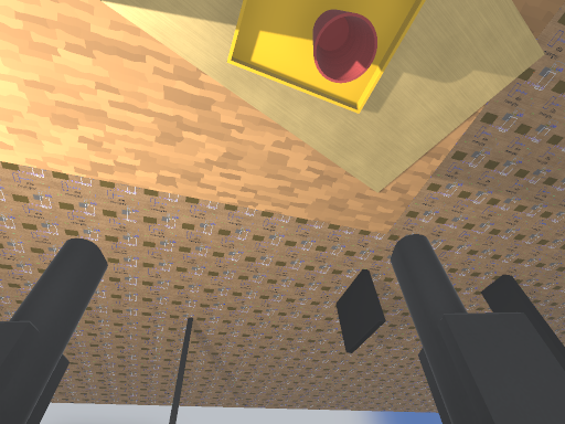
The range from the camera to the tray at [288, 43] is 41.2 centimetres.
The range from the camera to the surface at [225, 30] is 40.0 centimetres.
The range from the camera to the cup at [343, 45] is 41.0 centimetres.
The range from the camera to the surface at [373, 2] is 38.7 centimetres.
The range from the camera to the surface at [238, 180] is 56.7 centimetres.
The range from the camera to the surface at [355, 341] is 203.3 centimetres.
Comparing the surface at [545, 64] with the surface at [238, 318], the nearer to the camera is the surface at [545, 64].
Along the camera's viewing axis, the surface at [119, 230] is 173.6 centimetres out.
